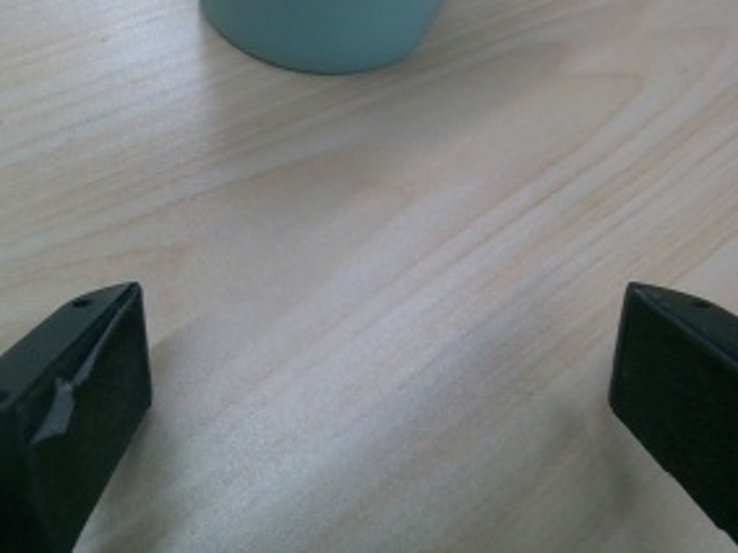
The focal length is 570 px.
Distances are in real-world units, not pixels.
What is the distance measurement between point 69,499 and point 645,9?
20.2 cm

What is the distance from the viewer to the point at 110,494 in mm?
93

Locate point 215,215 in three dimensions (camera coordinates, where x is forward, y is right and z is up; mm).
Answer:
(123, -34, 14)

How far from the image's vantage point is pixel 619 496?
0.107 metres

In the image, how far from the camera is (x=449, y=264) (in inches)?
4.96

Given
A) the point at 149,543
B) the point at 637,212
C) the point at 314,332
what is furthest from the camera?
the point at 637,212

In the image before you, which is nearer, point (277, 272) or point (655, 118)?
point (277, 272)

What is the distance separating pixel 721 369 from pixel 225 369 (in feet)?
0.259

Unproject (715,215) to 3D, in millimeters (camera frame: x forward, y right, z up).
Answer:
(145, 84, 15)

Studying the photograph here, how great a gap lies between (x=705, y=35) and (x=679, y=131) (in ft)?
0.151

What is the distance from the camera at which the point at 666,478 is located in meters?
0.111

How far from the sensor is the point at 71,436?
0.211 feet

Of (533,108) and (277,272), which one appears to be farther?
(533,108)

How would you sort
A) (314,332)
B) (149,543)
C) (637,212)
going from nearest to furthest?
(149,543)
(314,332)
(637,212)

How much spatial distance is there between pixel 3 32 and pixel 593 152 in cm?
15.6

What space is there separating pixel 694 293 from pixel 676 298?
54mm

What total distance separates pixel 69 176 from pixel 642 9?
17.5 centimetres

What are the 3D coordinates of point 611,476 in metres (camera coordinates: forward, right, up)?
(0.109, 0.045, -0.037)

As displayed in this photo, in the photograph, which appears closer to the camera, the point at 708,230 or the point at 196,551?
the point at 196,551

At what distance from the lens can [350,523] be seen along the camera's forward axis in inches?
3.84

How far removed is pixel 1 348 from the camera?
101mm

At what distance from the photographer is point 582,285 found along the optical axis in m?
0.129

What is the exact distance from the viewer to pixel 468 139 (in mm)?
145
